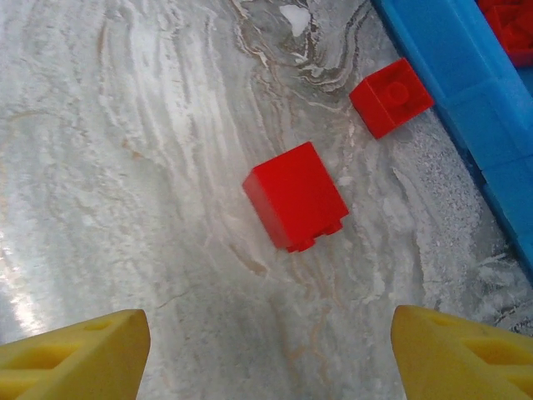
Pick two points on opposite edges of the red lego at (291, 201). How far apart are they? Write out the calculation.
Physical size ≈ 4.0 cm
Edge pixels: (260, 218), (331, 180)
Size in the image = sqrt((331 - 260)^2 + (218 - 180)^2) = 81 px
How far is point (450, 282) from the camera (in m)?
0.190
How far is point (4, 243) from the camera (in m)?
0.144
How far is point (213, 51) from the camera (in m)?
0.183
